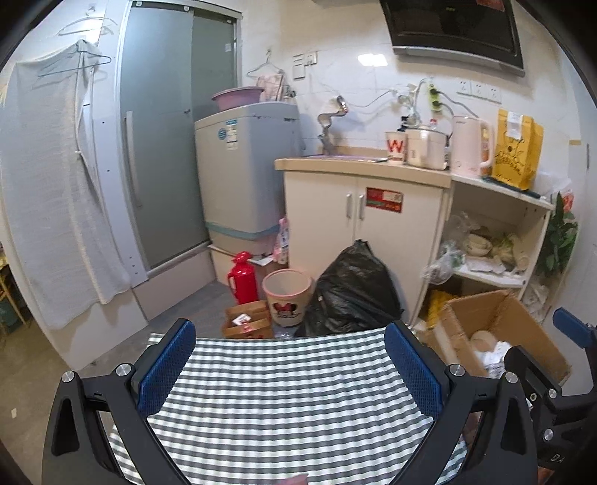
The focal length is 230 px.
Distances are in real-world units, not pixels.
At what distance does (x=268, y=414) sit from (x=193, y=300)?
1.239m

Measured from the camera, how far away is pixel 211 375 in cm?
36.4

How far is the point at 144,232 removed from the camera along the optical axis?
108.3cm

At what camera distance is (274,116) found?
99.1 cm

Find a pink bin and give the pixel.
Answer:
[287, 294]

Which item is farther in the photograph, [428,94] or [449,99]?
[428,94]

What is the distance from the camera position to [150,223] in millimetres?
1101

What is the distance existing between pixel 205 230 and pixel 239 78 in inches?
45.52

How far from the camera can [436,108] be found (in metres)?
0.771

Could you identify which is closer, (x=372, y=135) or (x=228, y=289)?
(x=372, y=135)

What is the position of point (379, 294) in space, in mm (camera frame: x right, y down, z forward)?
(342, 147, 822)

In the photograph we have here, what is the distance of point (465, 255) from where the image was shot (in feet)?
2.590

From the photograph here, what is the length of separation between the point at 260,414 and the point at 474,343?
506 millimetres

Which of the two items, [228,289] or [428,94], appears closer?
[428,94]

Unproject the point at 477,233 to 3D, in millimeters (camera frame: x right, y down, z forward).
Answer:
(912, -110, 840)

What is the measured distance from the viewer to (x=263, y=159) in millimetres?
1016

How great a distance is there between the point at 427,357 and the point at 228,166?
1.135 m

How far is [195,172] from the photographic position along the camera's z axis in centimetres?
124.0
